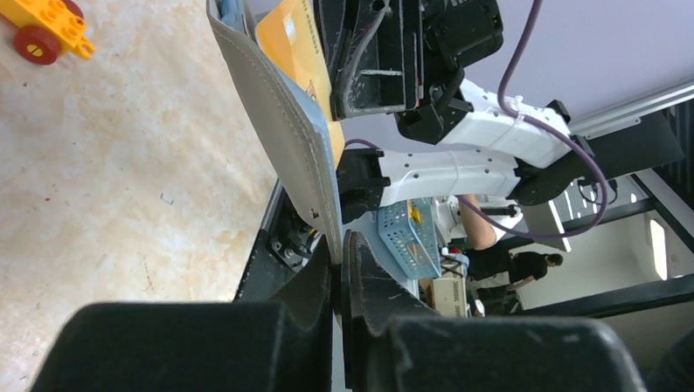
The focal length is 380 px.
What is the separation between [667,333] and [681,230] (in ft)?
3.462

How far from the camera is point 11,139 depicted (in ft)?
0.850

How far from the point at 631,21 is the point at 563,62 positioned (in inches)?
4.56

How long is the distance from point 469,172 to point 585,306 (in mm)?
4322

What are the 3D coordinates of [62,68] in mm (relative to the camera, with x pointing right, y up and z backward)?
(-239, 107, -310)

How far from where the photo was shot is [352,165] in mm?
496

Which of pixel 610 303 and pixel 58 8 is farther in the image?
pixel 610 303

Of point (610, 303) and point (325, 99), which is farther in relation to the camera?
point (610, 303)

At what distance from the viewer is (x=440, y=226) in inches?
58.29

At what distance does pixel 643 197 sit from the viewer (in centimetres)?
415.7

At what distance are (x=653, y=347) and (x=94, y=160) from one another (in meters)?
4.923

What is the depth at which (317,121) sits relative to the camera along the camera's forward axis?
0.107 m

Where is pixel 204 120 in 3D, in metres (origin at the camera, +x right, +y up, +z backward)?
(-0.176, 0.094, -0.461)

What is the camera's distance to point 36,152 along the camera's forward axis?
0.889 ft

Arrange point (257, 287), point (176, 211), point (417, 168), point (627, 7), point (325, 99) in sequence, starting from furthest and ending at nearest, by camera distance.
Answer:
point (627, 7) → point (417, 168) → point (257, 287) → point (176, 211) → point (325, 99)

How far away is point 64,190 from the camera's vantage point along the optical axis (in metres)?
0.280

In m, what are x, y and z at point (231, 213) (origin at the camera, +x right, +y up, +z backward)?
(-0.138, -0.021, -0.448)

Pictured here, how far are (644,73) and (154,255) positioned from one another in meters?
0.869

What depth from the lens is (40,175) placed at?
0.268 metres

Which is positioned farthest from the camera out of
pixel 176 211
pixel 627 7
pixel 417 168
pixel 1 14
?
pixel 627 7

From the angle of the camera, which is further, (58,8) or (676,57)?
(676,57)

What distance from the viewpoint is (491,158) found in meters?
0.518

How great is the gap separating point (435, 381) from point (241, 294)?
41.6 cm
